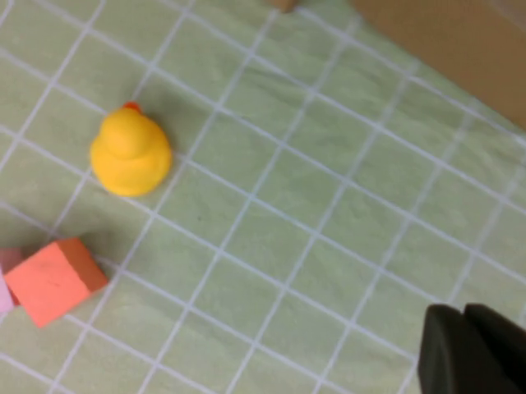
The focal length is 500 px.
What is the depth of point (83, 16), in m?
0.33
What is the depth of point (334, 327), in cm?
32.8
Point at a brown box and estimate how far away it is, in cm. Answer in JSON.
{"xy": [472, 40], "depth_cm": 27.8}
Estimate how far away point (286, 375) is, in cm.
32.5
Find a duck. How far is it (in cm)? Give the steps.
Position in the image: (130, 151)
Opposite edges: (101, 126), (159, 184)
Span in the image = sqrt((159 - 101)^2 + (184 - 126)^2) = 82 px
Physical span: about 4.9 cm
Distance = focal length * physical span / span in the image = 500 * 4.9 / 82 = 29.9 cm
